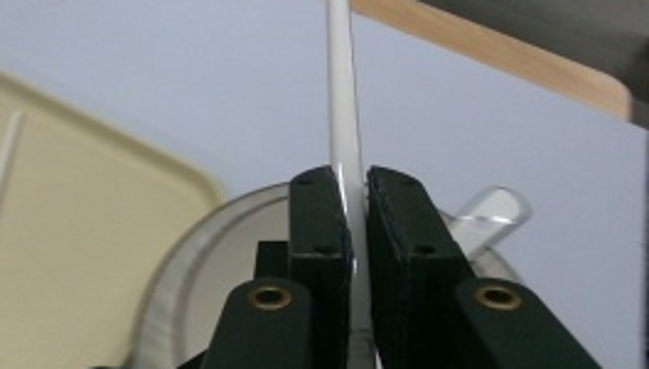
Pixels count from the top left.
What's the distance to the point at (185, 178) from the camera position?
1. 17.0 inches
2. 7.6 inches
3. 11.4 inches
3. 11.4 inches

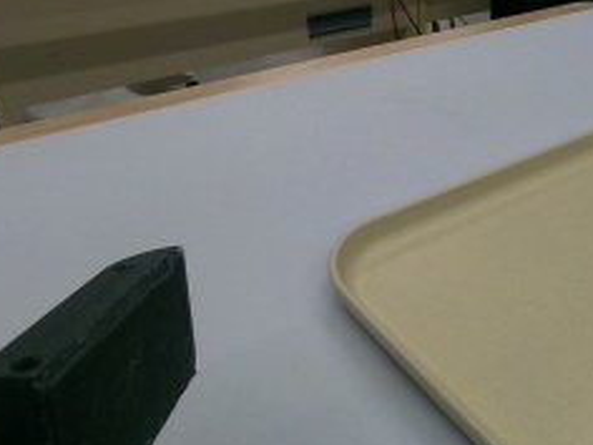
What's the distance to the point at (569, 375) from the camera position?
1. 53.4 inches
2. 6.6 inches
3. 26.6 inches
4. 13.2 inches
2. 6.6 inches

